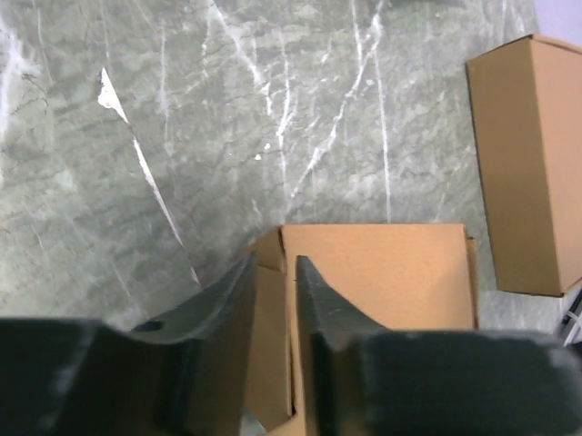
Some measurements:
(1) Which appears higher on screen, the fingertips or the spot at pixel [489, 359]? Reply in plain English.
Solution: In the picture, the fingertips appear higher than the spot at pixel [489, 359].
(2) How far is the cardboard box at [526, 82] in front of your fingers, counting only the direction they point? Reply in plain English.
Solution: The fingertips would come level with the cardboard box at [526, 82] after a forward move of 0.245 meters.
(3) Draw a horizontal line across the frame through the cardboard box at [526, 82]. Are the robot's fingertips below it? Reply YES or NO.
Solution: YES.
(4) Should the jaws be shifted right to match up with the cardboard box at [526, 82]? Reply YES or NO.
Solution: YES
